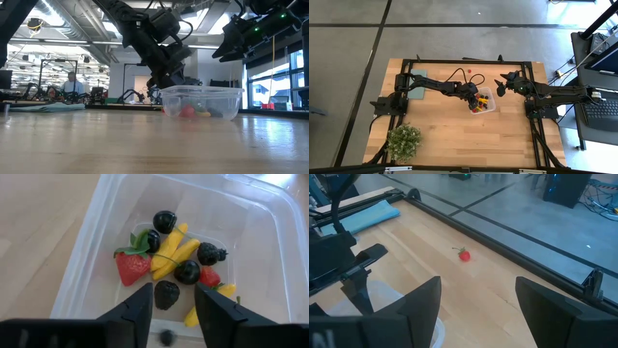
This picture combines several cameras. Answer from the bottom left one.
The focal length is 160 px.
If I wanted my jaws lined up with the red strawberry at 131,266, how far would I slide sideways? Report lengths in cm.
3.0 cm left
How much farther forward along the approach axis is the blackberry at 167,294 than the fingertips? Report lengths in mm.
20 mm
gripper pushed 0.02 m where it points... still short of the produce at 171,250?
Yes
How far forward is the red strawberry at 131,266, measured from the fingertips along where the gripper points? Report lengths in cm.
2.3 cm
